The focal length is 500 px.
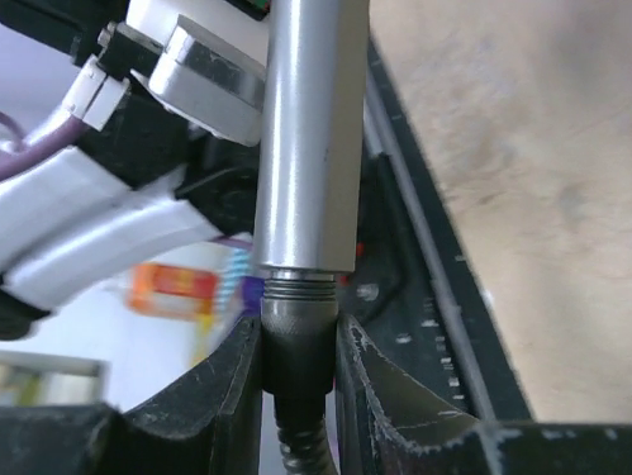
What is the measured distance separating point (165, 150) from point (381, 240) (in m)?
0.173

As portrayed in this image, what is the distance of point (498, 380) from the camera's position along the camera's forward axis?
263mm

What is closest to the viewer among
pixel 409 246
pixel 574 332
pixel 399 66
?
pixel 574 332

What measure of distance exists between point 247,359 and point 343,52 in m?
0.083

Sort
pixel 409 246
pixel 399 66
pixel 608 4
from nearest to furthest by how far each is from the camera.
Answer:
pixel 608 4, pixel 409 246, pixel 399 66

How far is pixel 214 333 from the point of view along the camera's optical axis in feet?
2.371

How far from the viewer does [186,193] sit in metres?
0.346

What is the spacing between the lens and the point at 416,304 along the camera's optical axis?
340 mm

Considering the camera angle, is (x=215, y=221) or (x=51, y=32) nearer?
(x=51, y=32)

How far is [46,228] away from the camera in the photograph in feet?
1.208

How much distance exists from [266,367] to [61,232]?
31.3cm

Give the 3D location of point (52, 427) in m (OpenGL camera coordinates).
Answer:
(-0.018, -0.013, -0.032)

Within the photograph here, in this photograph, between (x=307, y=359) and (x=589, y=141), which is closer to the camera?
(x=307, y=359)

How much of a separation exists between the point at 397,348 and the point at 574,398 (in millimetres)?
141

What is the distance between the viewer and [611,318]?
0.696ft

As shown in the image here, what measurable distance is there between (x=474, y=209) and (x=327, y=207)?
20.2cm

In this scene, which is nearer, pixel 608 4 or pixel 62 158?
pixel 608 4

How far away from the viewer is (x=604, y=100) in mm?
240

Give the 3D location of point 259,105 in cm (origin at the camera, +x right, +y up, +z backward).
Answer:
(-2.0, 4.5, -17.2)

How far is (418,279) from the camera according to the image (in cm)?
34.3

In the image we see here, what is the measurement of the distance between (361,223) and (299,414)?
29.1 centimetres

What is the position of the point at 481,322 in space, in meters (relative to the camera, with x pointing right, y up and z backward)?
(0.095, -0.049, -0.285)

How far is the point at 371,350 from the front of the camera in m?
0.110
